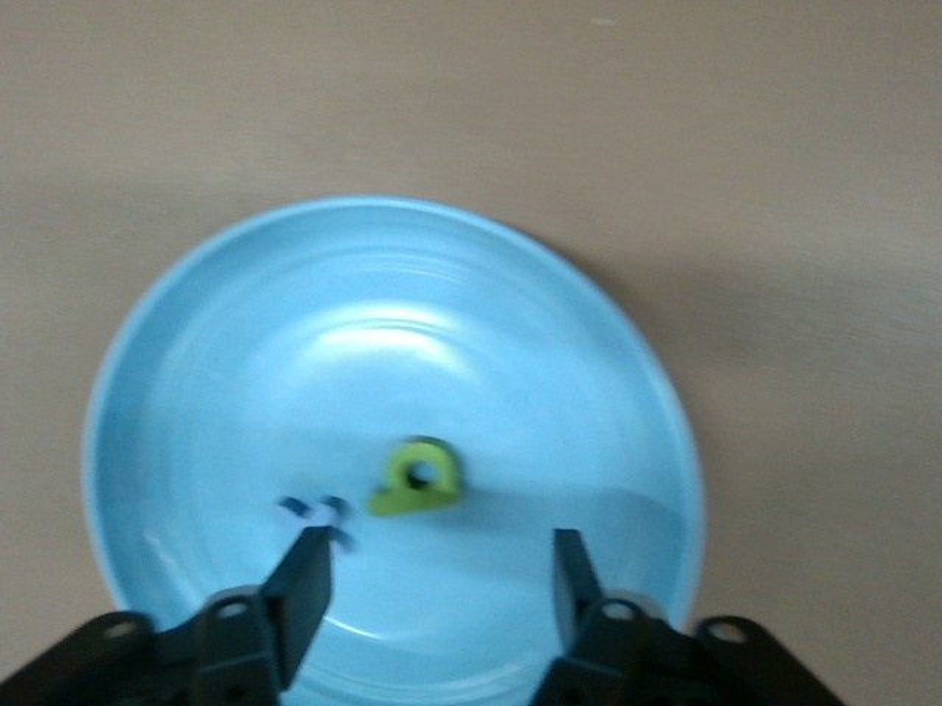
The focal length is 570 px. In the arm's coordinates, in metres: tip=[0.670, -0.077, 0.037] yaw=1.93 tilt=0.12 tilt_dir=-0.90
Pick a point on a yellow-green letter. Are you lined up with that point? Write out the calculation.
Yellow-green letter: pixel (418, 480)
Going straight down, the gripper lands at: (456, 529)
Error right in the image ≈ -0.013 m
Error up in the image ≈ 0.018 m
Image right, in the arm's axes = (cos(yaw), sin(yaw)) = (cos(1.93), sin(1.93)) = (-0.352, 0.936)
Image up, in the arm's axes = (-sin(yaw), cos(yaw)) = (-0.936, -0.352)
Move = error right × image right + error up × image up = -0.013 × (-0.352, 0.936) + 0.018 × (-0.936, -0.352) = (-0.012, -0.019) m
Target = tip + move = (0.670, -0.077) + (-0.012, -0.019) = (0.658, -0.096) m
Length of the move = √((-0.012)² + (-0.019)²) = 0.022 m
Lined up (within 0.02 m)? 0.022 ≥ 0.02, so no
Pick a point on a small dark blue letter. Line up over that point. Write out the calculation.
Small dark blue letter: pixel (312, 511)
Going straight down, the gripper lands at: (456, 529)
Error right in the image ≈ -0.050 m
Error up in the image ≈ 0.006 m
Image right, in the arm's axes = (cos(yaw), sin(yaw)) = (cos(1.93), sin(1.93)) = (-0.352, 0.936)
Image up, in the arm's axes = (-sin(yaw), cos(yaw)) = (-0.936, -0.352)
Move = error right × image right + error up × image up = -0.050 × (-0.352, 0.936) + 0.006 × (-0.936, -0.352) = (0.012, -0.049) m
Target = tip + move = (0.670, -0.077) + (0.012, -0.049) = (0.682, -0.126) m
Length of the move = √(0.012² + (-0.049)²) = 0.050 m
Lined up already (within 0.02 m)? 0.050 ≥ 0.02, so no
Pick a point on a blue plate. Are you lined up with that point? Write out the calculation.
Blue plate: pixel (177, 339)
Going straight down, the gripper lands at: (456, 529)
Error right in the image ≈ -0.089 m
Error up in the image ≈ 0.069 m
Image right, in the arm's axes = (cos(yaw), sin(yaw)) = (cos(1.93), sin(1.93)) = (-0.352, 0.936)
Image up, in the arm's axes = (-sin(yaw), cos(yaw)) = (-0.936, -0.352)
Move = error right × image right + error up × image up = -0.089 × (-0.352, 0.936) + 0.069 × (-0.936, -0.352) = (-0.033, -0.108) m
Target = tip + move = (0.670, -0.077) + (-0.033, -0.108) = (0.637, -0.185) m
Length of the move = √((-0.033)² + (-0.108)²) = 0.113 m
Lined up (within 0.02 m)? 0.113 ≥ 0.02, so no
